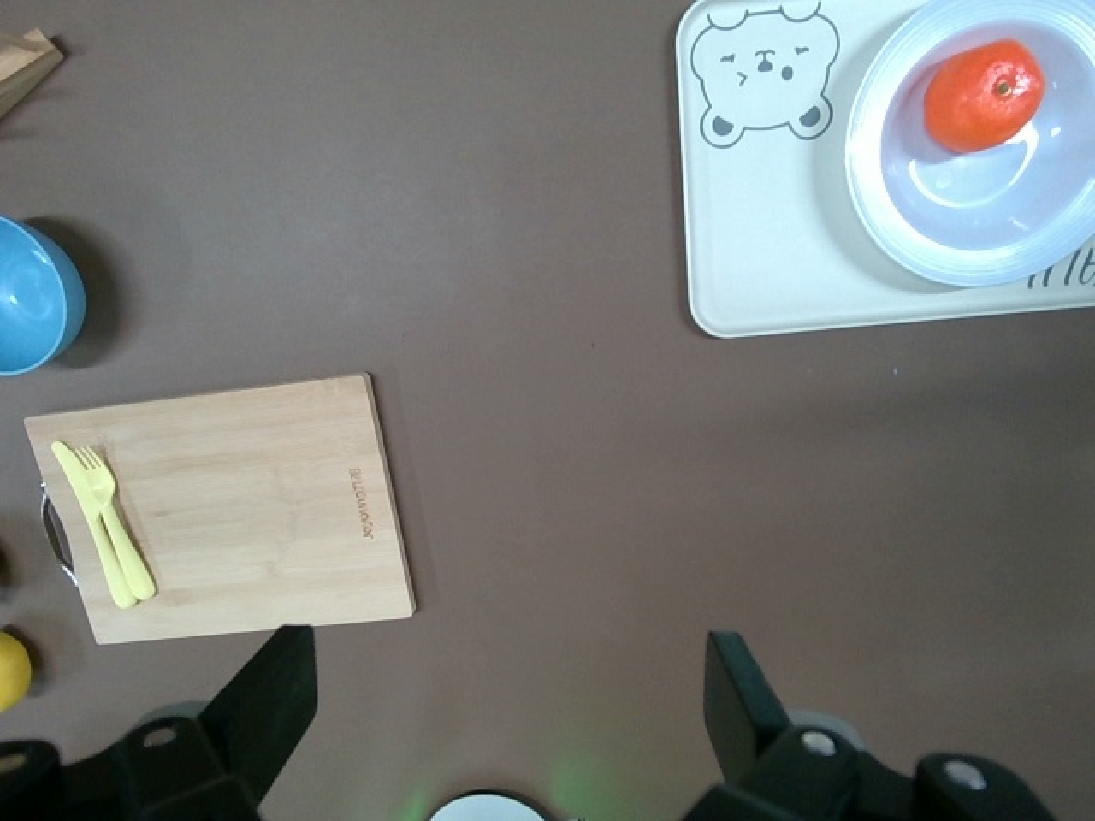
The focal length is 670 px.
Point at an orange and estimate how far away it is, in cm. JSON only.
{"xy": [986, 93], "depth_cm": 47.3}
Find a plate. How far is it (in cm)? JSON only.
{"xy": [982, 218], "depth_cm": 54.1}
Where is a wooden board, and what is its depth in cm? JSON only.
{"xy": [257, 503], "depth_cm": 62.0}
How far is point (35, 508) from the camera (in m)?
0.648
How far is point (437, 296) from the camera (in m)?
0.581
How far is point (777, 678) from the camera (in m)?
0.648
